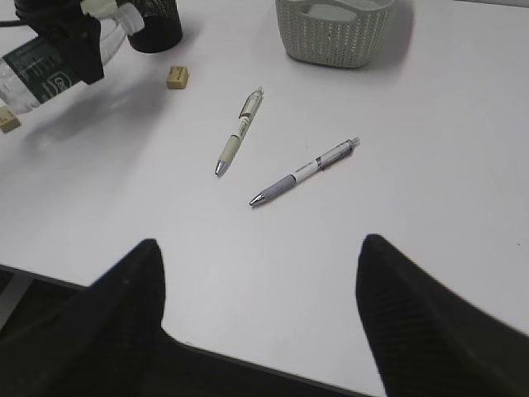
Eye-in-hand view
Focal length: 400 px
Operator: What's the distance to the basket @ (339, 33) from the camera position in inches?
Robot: 18.8 in
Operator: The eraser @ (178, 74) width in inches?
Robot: 1.0 in
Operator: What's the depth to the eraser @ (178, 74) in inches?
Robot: 20.2 in
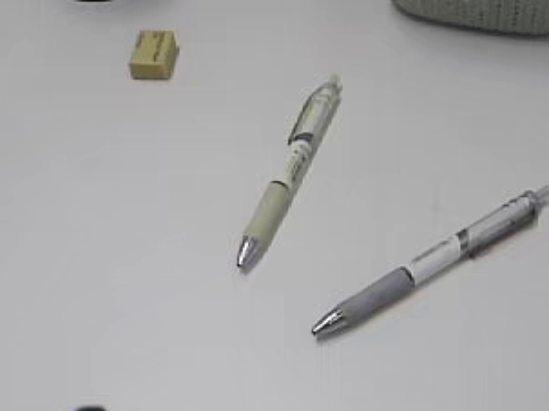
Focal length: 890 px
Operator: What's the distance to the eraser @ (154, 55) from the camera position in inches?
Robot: 20.2 in
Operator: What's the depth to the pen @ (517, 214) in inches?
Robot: 16.9 in
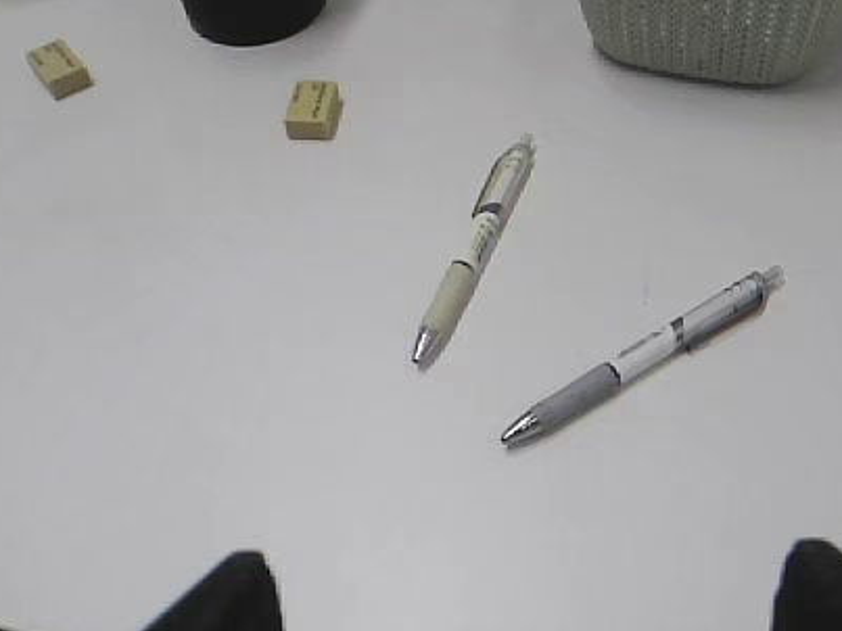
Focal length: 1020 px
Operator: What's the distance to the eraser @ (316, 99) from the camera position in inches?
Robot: 19.9 in
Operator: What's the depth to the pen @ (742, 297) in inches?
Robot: 16.7 in
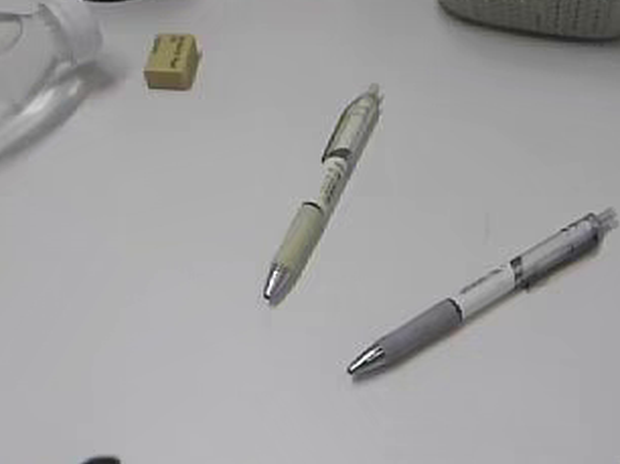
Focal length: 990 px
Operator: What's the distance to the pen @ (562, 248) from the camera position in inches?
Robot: 16.9 in
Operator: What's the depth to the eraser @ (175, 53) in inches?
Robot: 20.3 in
